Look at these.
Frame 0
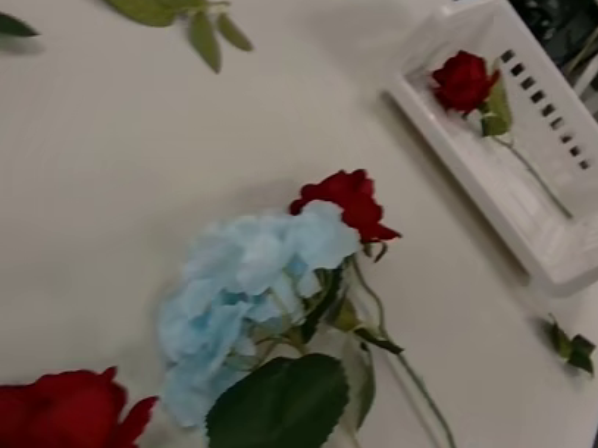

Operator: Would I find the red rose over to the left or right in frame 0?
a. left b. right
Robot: a
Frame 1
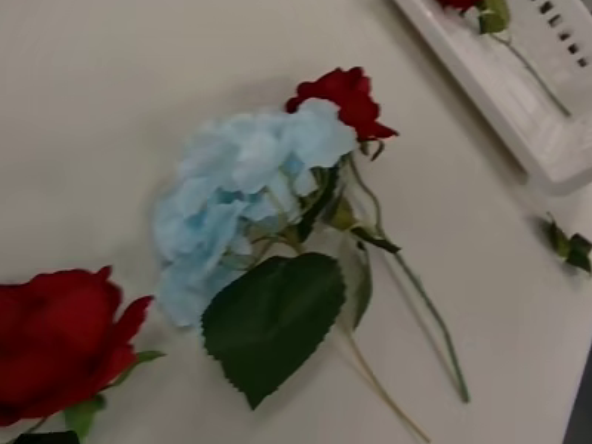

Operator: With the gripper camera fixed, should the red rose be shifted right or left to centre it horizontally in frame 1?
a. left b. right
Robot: b
